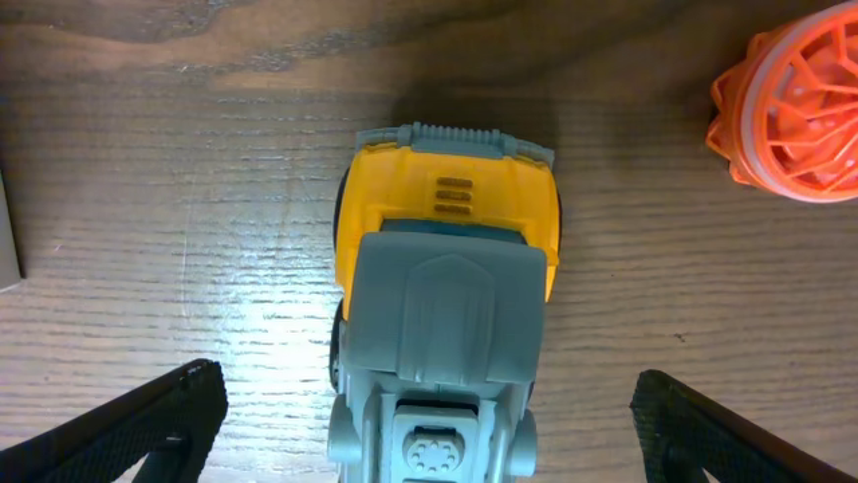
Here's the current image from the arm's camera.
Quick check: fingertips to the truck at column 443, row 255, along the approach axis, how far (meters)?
0.006 meters
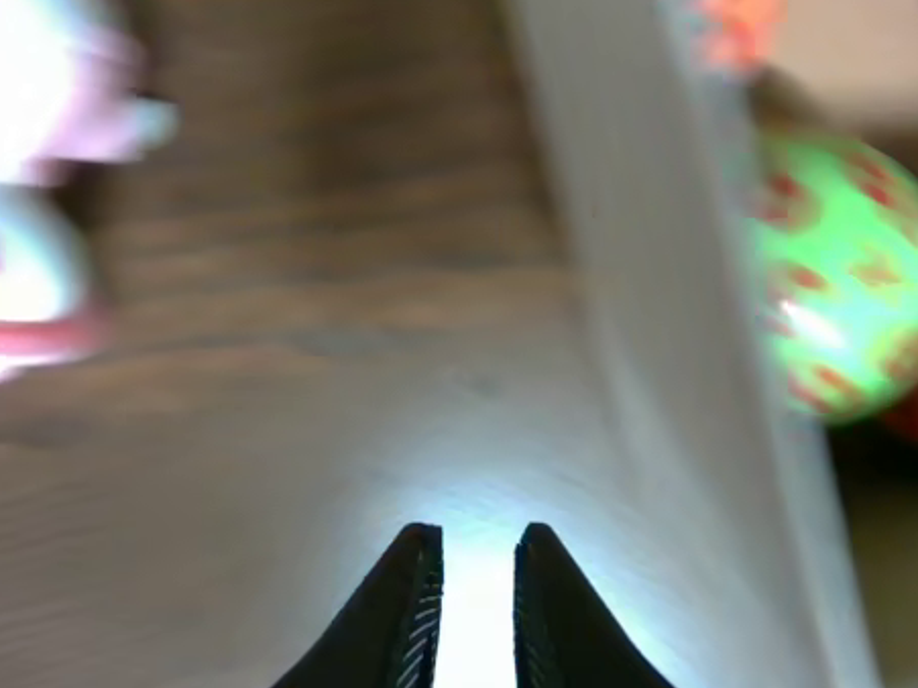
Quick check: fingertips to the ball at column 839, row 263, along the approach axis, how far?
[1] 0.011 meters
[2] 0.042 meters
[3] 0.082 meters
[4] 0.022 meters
2
